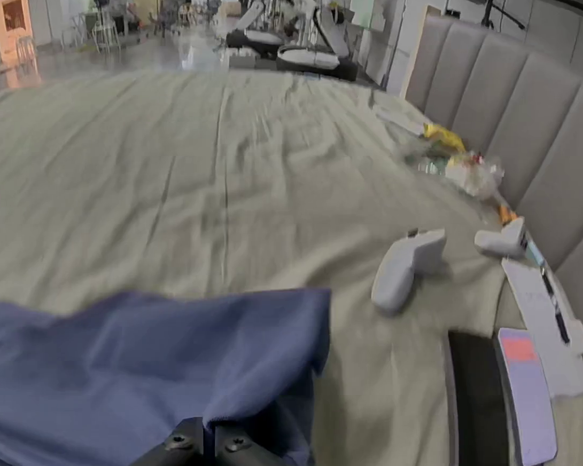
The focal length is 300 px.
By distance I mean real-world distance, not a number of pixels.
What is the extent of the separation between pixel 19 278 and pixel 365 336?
337mm

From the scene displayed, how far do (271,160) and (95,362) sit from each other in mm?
364

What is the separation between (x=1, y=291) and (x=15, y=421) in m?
0.151

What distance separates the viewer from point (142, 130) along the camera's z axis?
0.469 metres

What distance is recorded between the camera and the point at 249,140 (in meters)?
0.490

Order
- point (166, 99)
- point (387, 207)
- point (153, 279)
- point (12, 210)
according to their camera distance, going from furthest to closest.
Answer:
point (166, 99)
point (387, 207)
point (12, 210)
point (153, 279)

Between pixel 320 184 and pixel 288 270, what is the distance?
17.4 centimetres

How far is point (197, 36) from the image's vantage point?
4.818m

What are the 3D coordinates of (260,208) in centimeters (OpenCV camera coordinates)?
(-3.5, -2.9, 35.7)

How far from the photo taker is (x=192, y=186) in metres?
0.367

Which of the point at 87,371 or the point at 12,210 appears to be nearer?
the point at 87,371

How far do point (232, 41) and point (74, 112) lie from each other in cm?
353.1

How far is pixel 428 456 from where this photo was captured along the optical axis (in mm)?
186

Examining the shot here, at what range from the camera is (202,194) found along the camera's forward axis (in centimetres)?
35.6

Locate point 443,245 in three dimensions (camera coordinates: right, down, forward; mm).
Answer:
(172, 7, 321)

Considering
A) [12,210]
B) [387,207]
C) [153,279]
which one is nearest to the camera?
[153,279]

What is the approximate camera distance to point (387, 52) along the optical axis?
3117 mm

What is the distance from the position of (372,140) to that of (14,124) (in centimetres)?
77.7

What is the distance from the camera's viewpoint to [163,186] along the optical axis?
356 mm

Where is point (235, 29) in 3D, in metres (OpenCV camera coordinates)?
(-0.519, -2.655, 3.392)

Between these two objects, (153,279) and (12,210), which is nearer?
(153,279)

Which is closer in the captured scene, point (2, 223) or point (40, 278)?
point (40, 278)

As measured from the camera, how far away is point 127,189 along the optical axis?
1.114 feet
